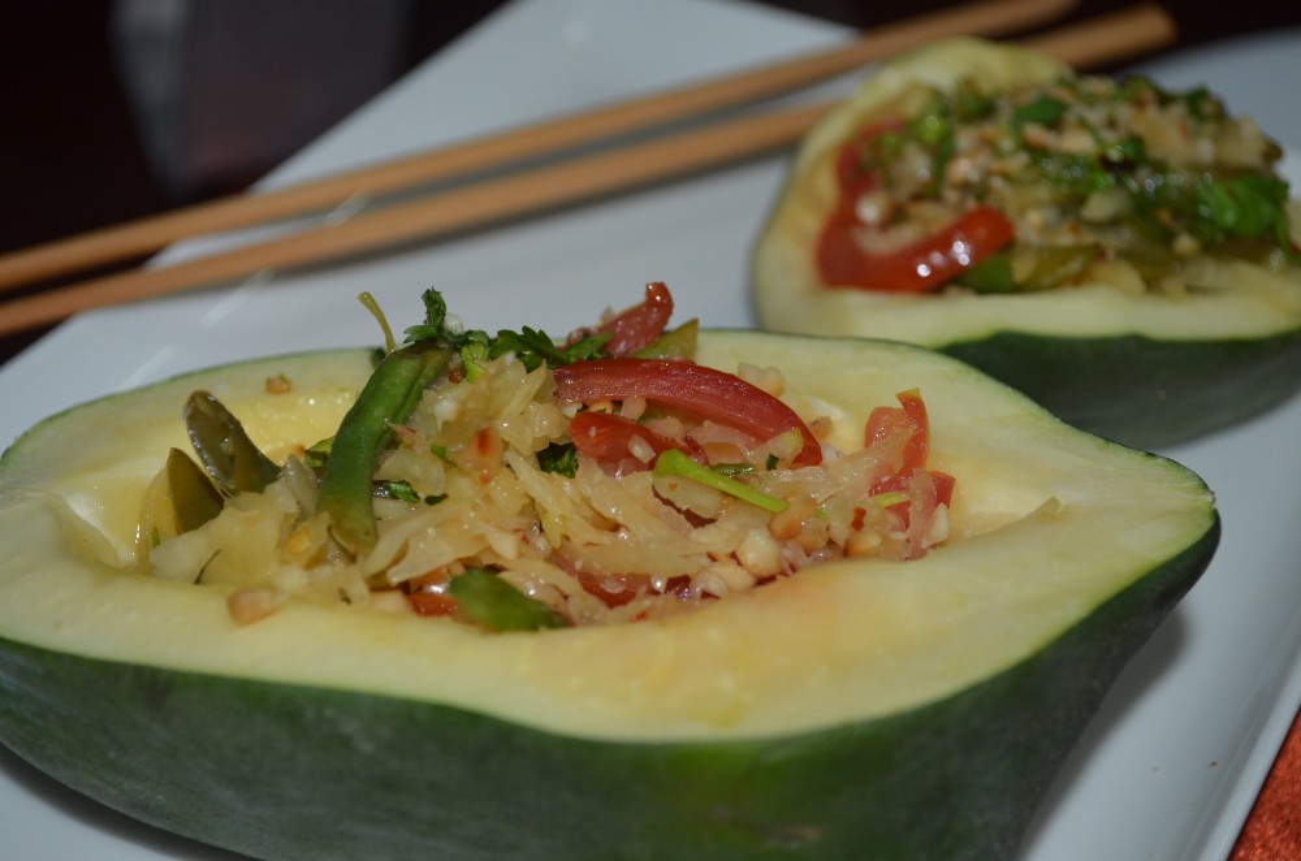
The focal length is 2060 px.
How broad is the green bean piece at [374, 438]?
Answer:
8 millimetres.
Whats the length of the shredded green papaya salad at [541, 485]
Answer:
124 millimetres.
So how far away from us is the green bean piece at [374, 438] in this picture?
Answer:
318 millimetres.
